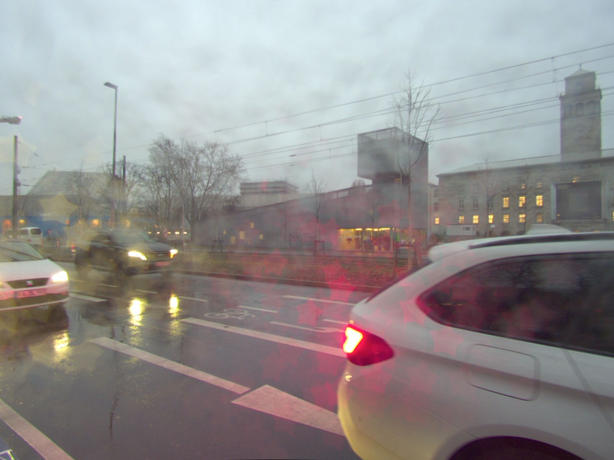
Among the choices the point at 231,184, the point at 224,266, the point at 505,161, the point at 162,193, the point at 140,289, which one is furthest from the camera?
the point at 231,184

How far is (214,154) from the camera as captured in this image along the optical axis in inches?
3061

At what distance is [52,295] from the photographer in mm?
7061

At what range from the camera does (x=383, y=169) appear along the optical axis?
43.5 metres

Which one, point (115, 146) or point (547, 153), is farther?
point (115, 146)

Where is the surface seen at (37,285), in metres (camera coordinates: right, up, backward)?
(-5.10, -1.02, -6.85)

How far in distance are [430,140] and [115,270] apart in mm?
10506

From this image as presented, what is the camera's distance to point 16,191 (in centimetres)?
2775

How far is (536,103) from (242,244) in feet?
187

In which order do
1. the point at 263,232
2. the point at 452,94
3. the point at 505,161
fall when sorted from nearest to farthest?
the point at 452,94 < the point at 505,161 < the point at 263,232

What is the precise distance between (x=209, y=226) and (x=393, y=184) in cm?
3285

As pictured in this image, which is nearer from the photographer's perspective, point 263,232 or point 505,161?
point 505,161

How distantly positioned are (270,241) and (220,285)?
4343 centimetres

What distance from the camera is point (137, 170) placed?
70.7 metres

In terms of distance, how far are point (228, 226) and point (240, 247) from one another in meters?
4.17

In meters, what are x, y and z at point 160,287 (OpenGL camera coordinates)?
(-4.88, -1.86, -12.43)

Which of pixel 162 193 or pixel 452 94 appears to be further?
pixel 162 193

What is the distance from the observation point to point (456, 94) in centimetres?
191

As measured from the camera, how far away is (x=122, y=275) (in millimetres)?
11922

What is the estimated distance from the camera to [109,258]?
40.4 ft

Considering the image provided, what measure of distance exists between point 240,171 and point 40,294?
240 ft

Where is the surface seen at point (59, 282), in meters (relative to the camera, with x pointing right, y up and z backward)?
(-5.01, -1.03, -7.37)

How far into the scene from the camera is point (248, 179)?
7841 cm
